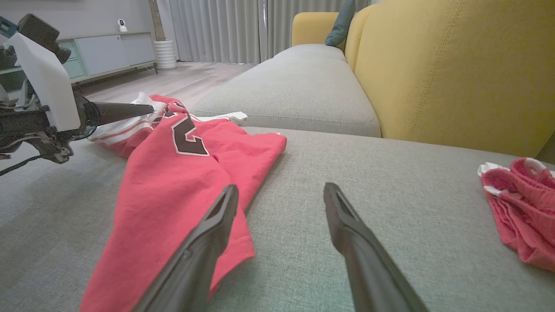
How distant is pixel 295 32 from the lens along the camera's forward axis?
2.451m

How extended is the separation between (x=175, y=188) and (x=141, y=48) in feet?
10.269

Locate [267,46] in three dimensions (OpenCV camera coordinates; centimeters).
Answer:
(-16.3, -204.1, 337.8)

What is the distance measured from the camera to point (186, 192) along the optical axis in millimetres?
187

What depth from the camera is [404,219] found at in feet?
0.642

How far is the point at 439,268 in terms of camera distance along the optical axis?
0.517 feet

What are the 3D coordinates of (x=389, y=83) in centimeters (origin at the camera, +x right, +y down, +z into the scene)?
(30.8, -25.0, 58.6)

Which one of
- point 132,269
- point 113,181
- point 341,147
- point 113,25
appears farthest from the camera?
point 113,25

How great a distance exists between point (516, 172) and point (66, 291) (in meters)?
0.403

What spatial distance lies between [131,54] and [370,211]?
3.103 m

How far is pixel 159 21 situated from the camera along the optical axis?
2.869 meters

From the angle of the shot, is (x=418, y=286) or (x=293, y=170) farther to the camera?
(x=293, y=170)

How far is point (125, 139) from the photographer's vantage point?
0.903 ft

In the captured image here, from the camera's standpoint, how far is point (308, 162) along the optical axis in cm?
27.6

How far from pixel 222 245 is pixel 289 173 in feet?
0.563

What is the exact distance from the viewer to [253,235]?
0.596 ft

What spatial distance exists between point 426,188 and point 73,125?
366mm

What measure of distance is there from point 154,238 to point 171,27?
14.213ft

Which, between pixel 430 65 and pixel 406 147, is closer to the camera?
pixel 406 147

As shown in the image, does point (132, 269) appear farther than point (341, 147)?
No

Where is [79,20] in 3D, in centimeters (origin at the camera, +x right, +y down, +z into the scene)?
(-197.9, -153.8, 199.4)

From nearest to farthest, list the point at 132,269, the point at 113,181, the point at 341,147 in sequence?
the point at 132,269 < the point at 113,181 < the point at 341,147

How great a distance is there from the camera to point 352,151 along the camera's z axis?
30.9 centimetres
